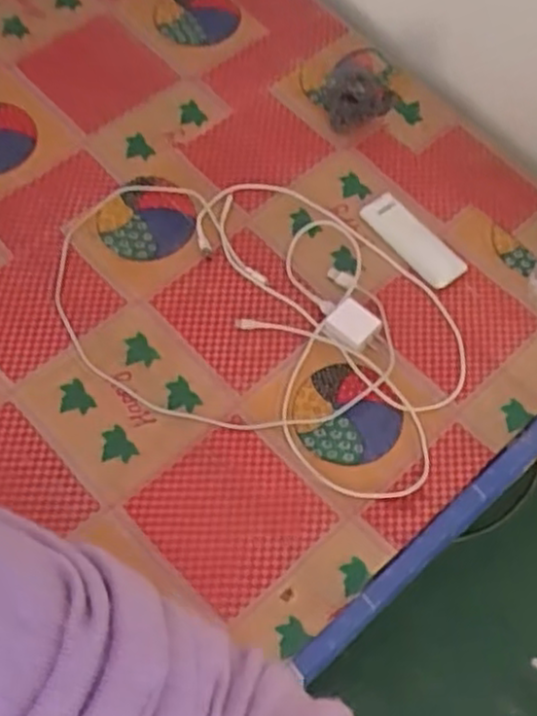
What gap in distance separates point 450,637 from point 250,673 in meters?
1.056

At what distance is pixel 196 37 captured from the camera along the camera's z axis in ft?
3.424

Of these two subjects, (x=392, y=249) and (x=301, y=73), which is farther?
(x=301, y=73)

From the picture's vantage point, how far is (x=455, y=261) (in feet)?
2.844

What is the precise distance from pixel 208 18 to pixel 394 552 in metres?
0.769

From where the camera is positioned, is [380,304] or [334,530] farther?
[380,304]

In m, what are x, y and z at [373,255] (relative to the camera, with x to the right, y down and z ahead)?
(0.122, -0.120, 0.881)

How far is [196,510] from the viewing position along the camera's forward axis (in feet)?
2.444

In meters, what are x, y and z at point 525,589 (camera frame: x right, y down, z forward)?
(0.441, 0.396, 1.255)

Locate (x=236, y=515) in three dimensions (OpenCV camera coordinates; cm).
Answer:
(-3.1, 15.6, 74.2)

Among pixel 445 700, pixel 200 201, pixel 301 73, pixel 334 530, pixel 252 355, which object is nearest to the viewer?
pixel 334 530

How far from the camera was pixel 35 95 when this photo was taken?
950mm

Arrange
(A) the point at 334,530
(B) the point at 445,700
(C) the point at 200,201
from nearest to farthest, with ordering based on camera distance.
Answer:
(A) the point at 334,530 < (C) the point at 200,201 < (B) the point at 445,700

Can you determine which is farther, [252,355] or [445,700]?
[445,700]

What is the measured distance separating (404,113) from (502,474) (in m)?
0.514

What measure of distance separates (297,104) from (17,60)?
0.354 meters

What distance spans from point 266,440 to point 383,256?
27.0cm

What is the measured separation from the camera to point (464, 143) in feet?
3.245

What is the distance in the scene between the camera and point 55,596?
0.267 meters

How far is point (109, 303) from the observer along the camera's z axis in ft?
2.724

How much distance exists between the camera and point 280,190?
91.6cm

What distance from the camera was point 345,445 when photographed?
0.770m

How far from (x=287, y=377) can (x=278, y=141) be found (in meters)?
0.328
